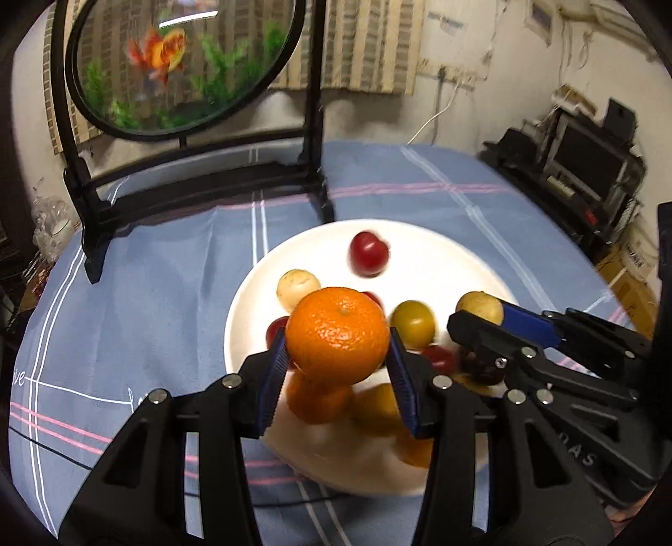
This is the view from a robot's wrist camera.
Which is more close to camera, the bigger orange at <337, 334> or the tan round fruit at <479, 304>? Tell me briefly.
The nearer one is the bigger orange.

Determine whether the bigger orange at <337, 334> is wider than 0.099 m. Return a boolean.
False

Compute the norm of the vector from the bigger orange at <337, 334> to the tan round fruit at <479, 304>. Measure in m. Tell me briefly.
Looks like 0.079 m.

